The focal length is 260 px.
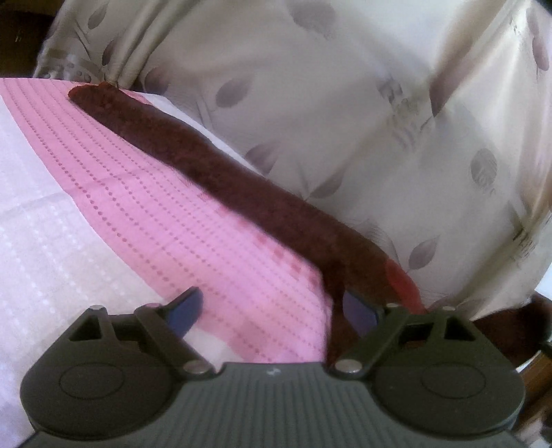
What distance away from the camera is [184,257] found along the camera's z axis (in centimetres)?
18.7

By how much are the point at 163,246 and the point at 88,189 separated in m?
0.08

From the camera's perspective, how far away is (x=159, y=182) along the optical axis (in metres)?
0.23

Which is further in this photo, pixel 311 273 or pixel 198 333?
pixel 311 273

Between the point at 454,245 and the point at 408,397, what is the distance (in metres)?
0.54

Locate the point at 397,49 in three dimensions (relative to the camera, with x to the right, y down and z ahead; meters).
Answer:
(0.231, -0.336, 0.346)

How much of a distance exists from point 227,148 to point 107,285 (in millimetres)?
403

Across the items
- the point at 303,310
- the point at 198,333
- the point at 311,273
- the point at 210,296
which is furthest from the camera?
the point at 311,273

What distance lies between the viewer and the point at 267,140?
18.48 inches

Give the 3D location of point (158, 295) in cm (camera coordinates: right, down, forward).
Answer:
(-7.3, 4.2, 14.5)

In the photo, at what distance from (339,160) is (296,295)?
292 mm

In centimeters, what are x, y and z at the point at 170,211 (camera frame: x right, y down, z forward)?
(-9.3, -1.5, 21.4)

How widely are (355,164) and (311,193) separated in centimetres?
10.2

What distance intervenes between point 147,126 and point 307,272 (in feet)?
0.89

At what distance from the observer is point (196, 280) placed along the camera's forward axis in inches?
7.01

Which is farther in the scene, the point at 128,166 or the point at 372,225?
the point at 372,225

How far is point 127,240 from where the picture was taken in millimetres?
156

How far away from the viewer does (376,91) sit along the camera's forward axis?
0.39 meters

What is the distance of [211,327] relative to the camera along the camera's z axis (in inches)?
6.15

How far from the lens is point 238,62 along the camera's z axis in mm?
418

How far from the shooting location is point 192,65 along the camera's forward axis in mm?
421

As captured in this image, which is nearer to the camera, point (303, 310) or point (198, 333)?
point (198, 333)

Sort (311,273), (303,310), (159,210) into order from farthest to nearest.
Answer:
(311,273) → (303,310) → (159,210)
